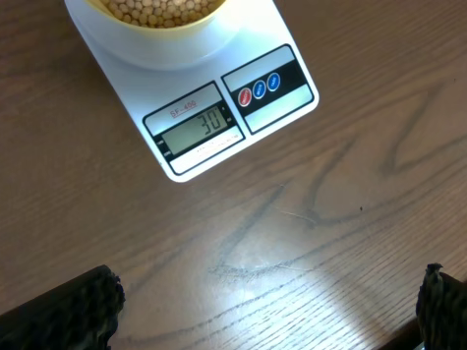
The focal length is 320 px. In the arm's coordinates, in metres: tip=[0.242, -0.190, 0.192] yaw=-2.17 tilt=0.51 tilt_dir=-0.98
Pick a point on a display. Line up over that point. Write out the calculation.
Display: at (207, 123)
Where the gripper would land: (226, 217)
Gap right in the picture: about -0.018 m
Gap up in the picture: about 0.082 m
Picture right, in the arm's axes = (cos(yaw), sin(yaw)) = (cos(-2.17), sin(-2.17)) = (-0.564, -0.826)
Picture up, in the arm's axes = (-sin(yaw), cos(yaw)) = (0.826, -0.564)
Move = gap right * picture right + gap up * picture up = -0.018 * (-0.564, -0.826) + 0.082 * (0.826, -0.564) = (0.078, -0.031) m
Target = tip + move = (0.242, -0.190) + (0.078, -0.031) = (0.320, -0.221) m
Distance to move = sqrt(0.078^2 + (-0.031)^2) = 0.084 m
Already lined up (within 0.02 m)? 0.084 >= 0.02, so no
